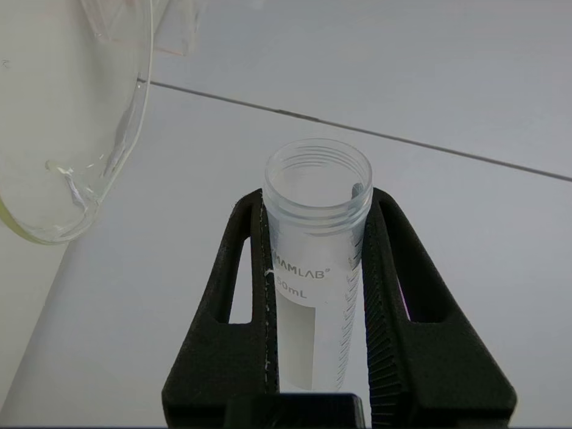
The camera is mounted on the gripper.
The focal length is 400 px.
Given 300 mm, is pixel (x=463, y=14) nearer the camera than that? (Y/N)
N
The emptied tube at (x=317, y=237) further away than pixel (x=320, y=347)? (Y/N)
N
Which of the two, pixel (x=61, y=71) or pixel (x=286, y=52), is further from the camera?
Pixel (x=286, y=52), by depth.
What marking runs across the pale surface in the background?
A thin dark line
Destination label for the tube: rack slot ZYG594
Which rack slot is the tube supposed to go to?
ZYG594
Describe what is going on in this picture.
A black gripper holds a clear, open tube with white printing on its side above a pale surface. Part of a clear, rounded dish or bowl shows at the upper left, with a clear piece of something near the top edge.
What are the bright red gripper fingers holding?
The gripper fingers are black, not red, and they are holding a clear tube.
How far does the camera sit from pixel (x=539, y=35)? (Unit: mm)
Somewhere near 503 mm.
